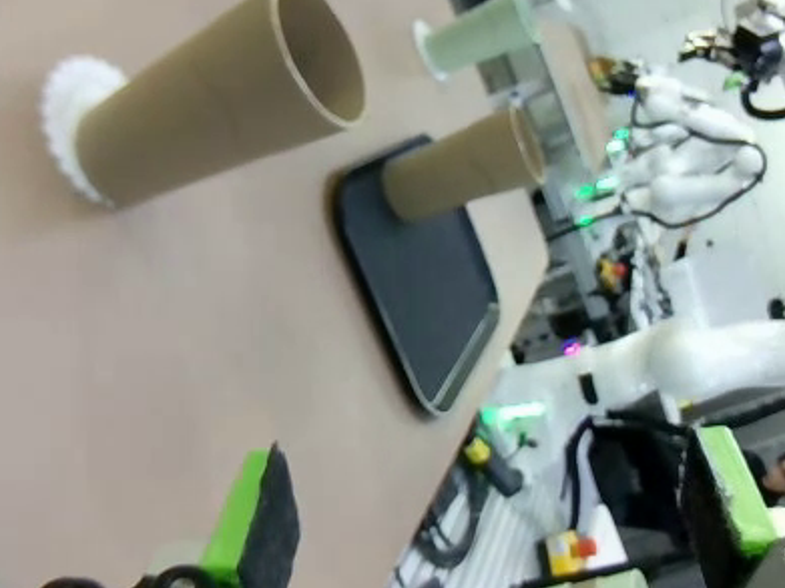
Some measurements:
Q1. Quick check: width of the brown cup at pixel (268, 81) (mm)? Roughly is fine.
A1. 71 mm

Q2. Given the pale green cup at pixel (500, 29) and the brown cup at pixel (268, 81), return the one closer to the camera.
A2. The brown cup

